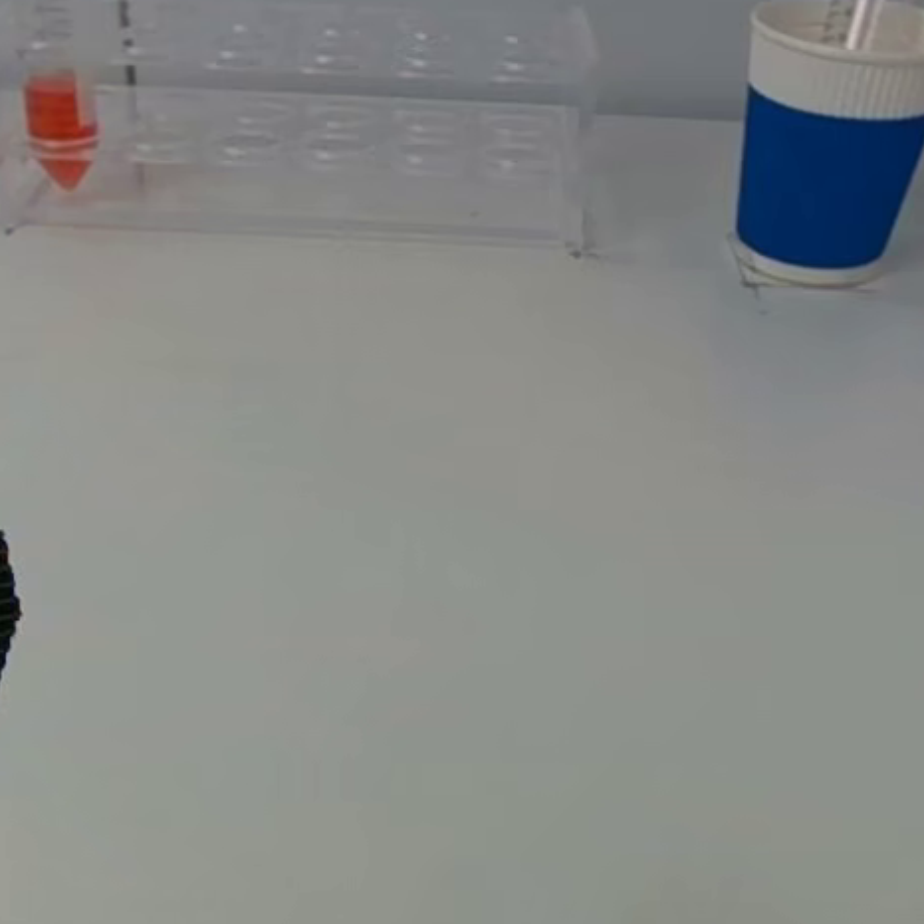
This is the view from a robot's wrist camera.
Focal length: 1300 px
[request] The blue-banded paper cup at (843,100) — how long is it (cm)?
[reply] 8.9 centimetres.
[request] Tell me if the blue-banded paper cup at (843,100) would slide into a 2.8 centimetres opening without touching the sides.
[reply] No.
